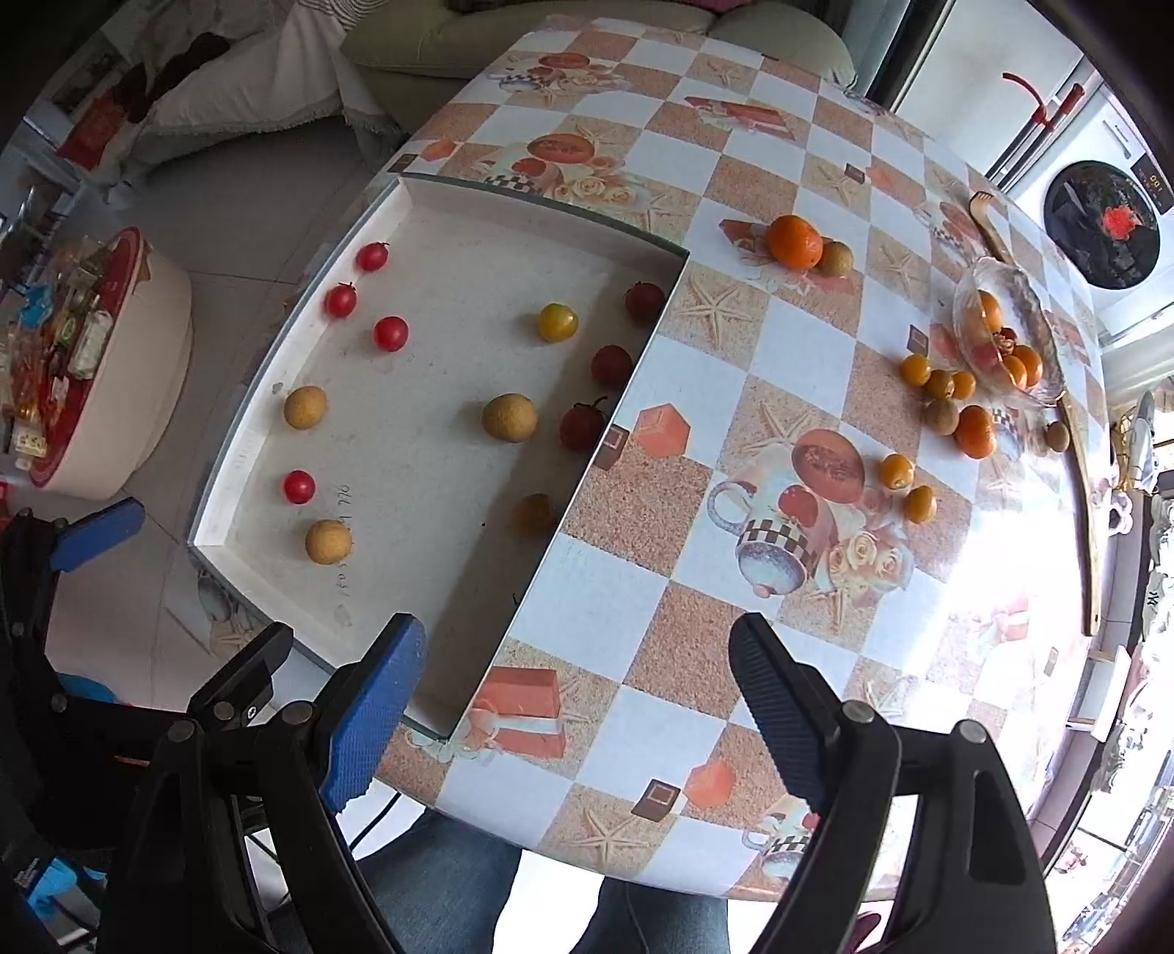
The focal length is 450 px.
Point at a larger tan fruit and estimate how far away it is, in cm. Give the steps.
Pixel: (507, 419)
Endpoints: (481, 417), (537, 417)
Apparent size = 537 - 481 = 56 px
Actual size: about 2.9 cm
Depth = focal length * actual size / apparent size = 450 * 2.9 / 56 = 23.3 cm
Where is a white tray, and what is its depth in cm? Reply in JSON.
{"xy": [401, 459], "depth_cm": 24.2}
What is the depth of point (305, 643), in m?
0.207
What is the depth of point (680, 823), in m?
0.210
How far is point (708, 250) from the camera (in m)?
0.258
